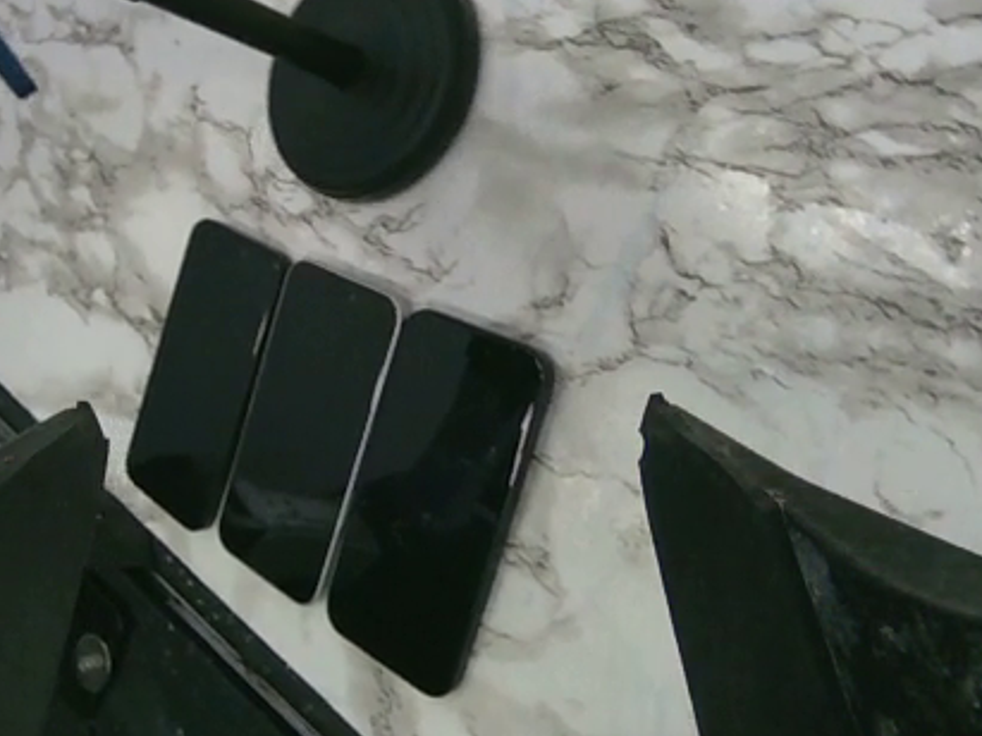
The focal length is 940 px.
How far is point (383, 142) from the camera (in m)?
0.40
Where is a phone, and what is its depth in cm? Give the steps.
Location: (467, 393)
Edges: (383, 662), (484, 333)
Size in pixels = √((484 - 383)² + (662 - 333)²) = 344 px
True size ≈ 14.3 cm
Distance = focal length × true size / size in pixels = 940 × 14.3 / 344 = 39.1 cm
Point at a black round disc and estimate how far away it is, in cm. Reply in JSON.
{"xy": [361, 142], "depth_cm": 40.7}
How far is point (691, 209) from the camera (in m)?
0.33
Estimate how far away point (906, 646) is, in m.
0.07
